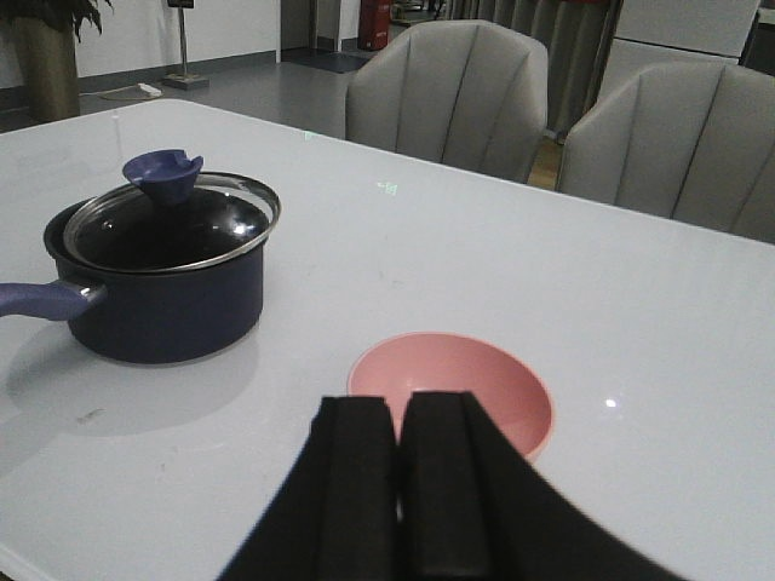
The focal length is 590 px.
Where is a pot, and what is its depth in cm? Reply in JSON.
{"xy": [160, 285], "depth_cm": 43.4}
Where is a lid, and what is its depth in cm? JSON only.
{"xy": [206, 223], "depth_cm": 48.4}
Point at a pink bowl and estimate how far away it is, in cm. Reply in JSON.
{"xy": [413, 362], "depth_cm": 44.4}
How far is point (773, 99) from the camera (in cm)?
114.0
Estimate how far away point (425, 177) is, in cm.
91.6
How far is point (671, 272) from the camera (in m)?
0.709
